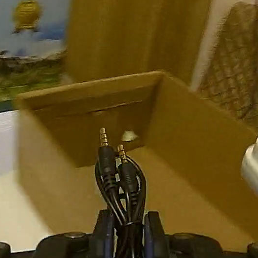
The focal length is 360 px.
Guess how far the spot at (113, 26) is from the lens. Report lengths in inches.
I'd estimate 30.9 in.
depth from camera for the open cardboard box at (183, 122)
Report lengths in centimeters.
Somewhere near 47.6 cm.
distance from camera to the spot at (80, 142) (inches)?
I'd say 18.1 in.
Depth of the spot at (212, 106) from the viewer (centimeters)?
The spot at (212, 106) sits about 43.1 cm away.
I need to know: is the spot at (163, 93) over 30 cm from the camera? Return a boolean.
true
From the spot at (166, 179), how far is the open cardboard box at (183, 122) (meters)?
It's about 0.083 m.
